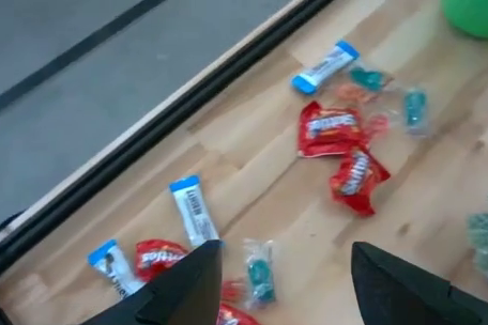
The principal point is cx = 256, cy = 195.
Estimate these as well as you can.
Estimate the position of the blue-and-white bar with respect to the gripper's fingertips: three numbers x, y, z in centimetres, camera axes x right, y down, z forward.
(-8.1, -0.3, 27.0)
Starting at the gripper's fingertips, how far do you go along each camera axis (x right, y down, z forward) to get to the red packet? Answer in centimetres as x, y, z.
(-10.6, 4.3, 23.5)
